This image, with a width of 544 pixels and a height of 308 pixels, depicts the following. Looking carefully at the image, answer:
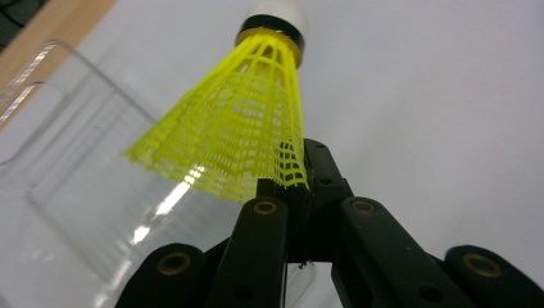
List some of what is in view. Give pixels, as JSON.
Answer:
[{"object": "yellow shuttlecock", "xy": [234, 126]}]

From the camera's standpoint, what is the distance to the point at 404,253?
0.057 m

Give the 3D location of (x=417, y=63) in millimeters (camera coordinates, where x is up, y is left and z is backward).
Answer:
(81, -130, -248)

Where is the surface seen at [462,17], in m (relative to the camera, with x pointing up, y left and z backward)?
(0.124, -0.172, -0.249)

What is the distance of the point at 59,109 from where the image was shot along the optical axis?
11.09 inches

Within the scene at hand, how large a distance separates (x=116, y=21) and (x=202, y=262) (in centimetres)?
31.6

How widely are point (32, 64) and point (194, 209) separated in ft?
0.778

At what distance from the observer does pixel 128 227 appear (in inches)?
10.12

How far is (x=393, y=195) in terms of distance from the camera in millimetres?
235

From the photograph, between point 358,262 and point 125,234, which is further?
point 125,234

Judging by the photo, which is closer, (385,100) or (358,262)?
(358,262)

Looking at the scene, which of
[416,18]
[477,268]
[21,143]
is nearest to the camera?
[477,268]

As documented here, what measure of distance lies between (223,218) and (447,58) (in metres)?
0.245

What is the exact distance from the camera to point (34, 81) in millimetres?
290

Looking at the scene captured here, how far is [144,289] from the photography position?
0.167 feet

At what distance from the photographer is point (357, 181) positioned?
240 millimetres

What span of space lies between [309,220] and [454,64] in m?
0.242

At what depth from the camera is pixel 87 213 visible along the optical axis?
264 mm
